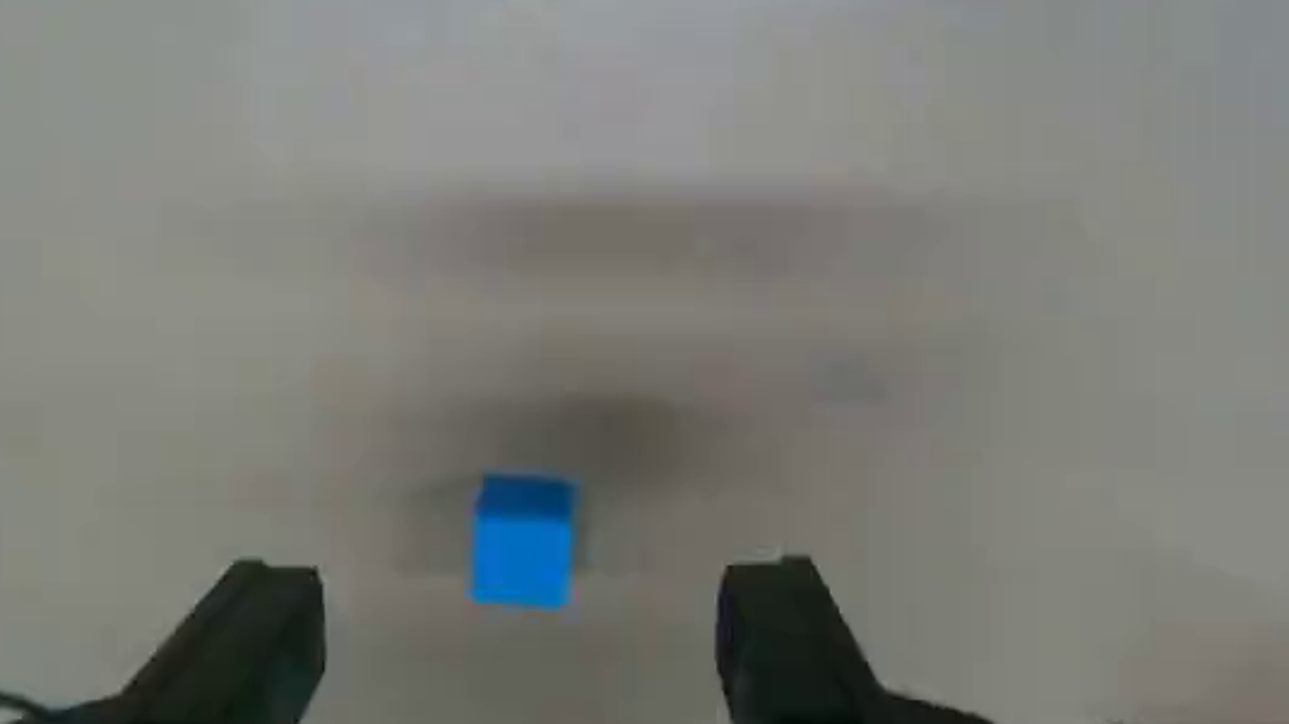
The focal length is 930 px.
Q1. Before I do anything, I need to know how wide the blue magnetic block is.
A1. 37 millimeters

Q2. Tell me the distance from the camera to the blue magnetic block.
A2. 333 millimeters

